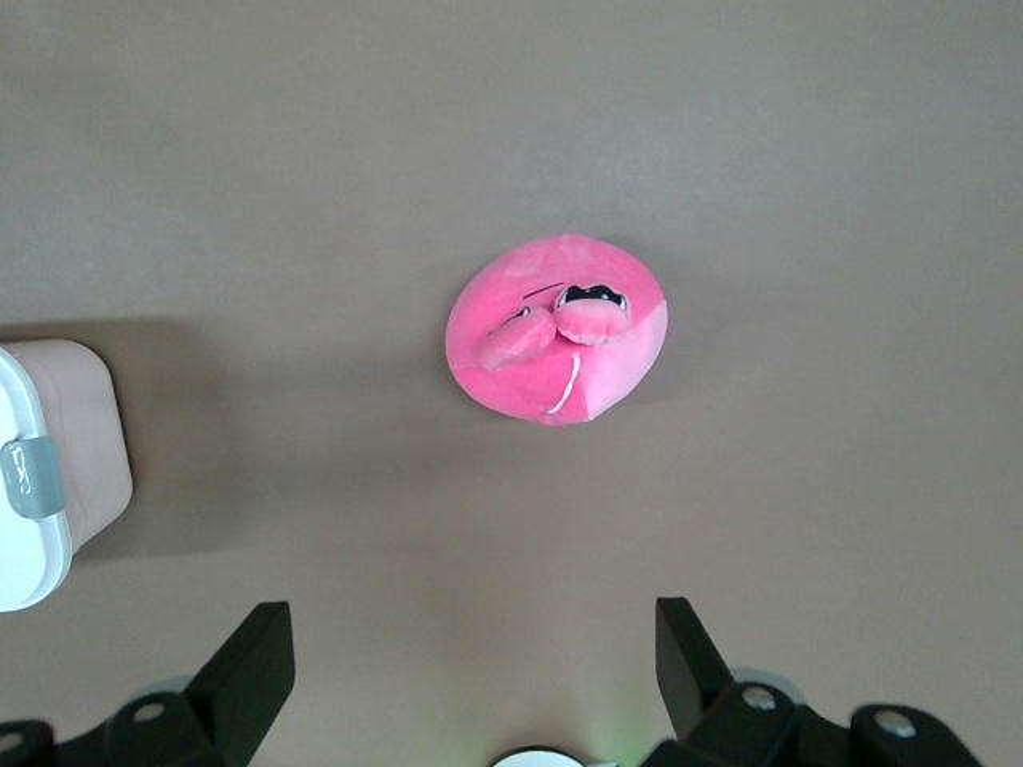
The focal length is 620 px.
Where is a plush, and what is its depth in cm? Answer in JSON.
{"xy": [560, 326], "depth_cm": 43.8}
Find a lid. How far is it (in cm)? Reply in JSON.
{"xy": [34, 523], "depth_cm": 50.4}
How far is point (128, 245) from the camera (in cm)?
60.4
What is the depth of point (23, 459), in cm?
48.4
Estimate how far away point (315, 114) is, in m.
0.572
